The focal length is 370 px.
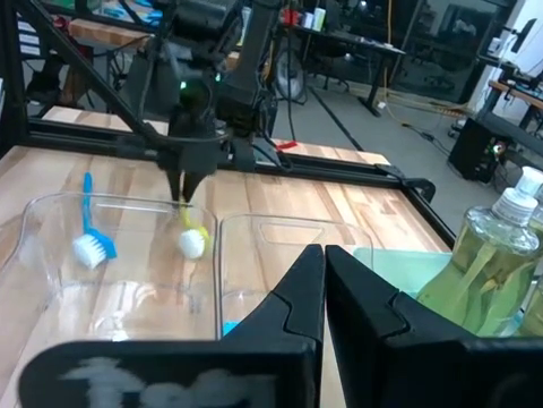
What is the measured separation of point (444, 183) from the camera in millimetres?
3203

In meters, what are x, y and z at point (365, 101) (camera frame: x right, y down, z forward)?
(1.302, -1.406, 4.955)

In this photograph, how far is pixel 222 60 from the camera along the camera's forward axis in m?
0.454

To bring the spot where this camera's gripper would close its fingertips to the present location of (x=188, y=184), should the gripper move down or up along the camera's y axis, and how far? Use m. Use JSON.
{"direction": "up", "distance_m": 0.047}

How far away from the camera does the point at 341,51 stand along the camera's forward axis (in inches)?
172.38

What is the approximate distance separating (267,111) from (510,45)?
4701 mm

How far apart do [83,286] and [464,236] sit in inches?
15.45

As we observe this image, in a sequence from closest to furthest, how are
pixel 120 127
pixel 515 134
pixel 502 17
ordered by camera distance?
pixel 120 127 → pixel 515 134 → pixel 502 17

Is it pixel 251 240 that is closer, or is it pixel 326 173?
pixel 251 240

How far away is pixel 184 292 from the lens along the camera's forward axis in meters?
0.432

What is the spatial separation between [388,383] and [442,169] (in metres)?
3.855

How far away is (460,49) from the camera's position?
4.363 m

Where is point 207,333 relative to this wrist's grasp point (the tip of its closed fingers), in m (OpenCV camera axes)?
(-0.085, 0.118, 0.283)

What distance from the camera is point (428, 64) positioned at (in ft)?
14.624

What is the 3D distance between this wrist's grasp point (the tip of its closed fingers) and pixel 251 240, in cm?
43.5

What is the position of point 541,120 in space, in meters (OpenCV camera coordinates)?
(2.608, -0.805, 3.331)

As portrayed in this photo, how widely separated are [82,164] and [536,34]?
195.28 inches

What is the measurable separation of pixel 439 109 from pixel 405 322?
525.9 cm

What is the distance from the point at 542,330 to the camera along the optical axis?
0.247 metres

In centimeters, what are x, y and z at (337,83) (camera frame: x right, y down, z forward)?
(89.3, -161.6, 486.4)

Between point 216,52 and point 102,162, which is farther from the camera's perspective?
point 102,162

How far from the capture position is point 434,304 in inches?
13.63

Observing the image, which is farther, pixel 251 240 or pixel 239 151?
pixel 239 151

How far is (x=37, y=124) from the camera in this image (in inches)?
25.55

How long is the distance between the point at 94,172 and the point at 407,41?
466.8 cm

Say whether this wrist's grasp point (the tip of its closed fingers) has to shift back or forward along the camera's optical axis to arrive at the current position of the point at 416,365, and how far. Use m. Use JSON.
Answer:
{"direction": "back", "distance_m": 0.063}

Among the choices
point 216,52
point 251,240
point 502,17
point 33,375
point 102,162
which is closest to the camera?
point 33,375
